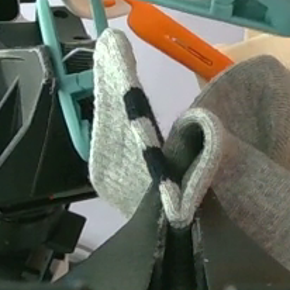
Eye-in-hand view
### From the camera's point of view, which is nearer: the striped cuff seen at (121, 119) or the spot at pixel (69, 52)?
The striped cuff seen at (121, 119)

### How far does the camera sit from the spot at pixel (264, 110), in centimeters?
Roughly 15.4 cm

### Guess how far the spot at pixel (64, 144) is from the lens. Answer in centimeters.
Roughly 21.7 cm

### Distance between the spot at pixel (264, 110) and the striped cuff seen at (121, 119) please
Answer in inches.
Roughly 1.7 in

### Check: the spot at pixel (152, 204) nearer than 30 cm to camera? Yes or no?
Yes

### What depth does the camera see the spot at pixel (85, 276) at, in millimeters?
Roughly 82 mm

